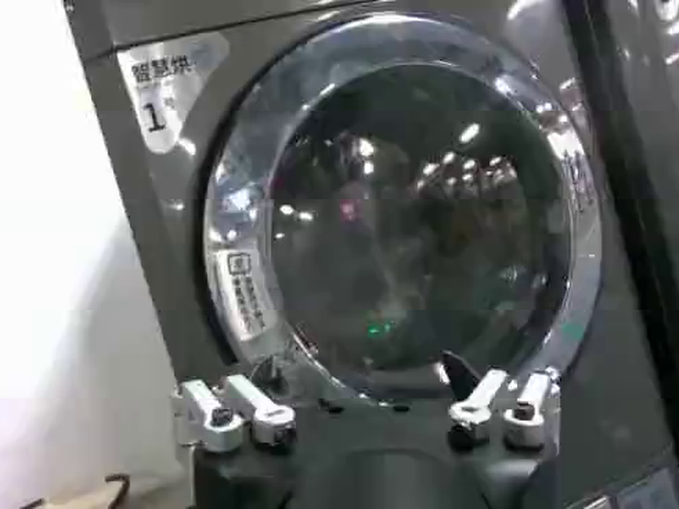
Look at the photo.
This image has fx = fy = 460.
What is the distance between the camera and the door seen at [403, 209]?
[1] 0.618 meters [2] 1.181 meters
[1] 0.618 meters

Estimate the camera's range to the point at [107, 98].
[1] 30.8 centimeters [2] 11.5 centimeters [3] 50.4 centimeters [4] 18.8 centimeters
[3] 50.4 centimeters

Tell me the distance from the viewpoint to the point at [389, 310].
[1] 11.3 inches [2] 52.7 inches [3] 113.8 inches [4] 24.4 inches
[4] 24.4 inches

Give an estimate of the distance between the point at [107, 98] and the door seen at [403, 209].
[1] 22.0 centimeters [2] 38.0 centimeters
[2] 38.0 centimeters

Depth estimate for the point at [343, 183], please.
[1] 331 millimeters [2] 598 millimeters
[2] 598 millimeters

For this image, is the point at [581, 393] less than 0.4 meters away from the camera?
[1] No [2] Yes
[1] No

